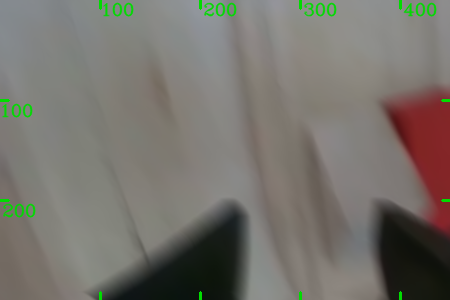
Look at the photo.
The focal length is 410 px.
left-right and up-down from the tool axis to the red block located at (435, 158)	right 4.4 cm, up 0.5 cm
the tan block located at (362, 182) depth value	13.6 cm
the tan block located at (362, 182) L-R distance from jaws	right 1.9 cm
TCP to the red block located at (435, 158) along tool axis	3.5 cm
